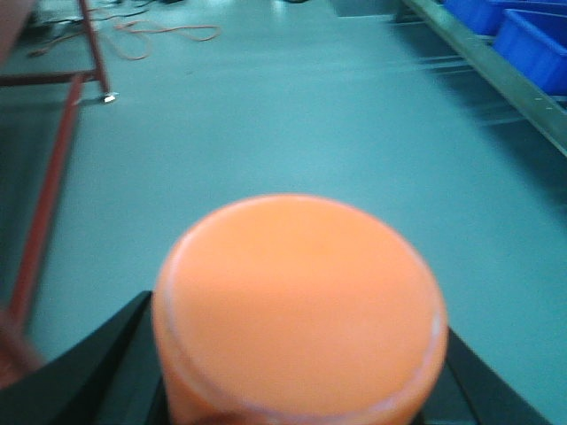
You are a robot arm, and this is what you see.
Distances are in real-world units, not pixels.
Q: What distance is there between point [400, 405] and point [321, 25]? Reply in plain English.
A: Roughly 2.68 metres in a straight line.
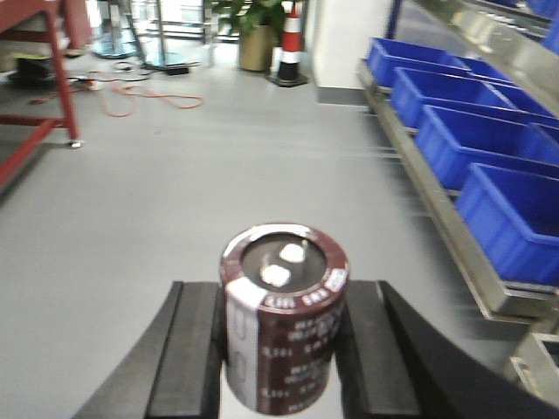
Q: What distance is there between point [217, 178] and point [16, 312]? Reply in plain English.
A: Roughly 0.95 metres in a straight line.
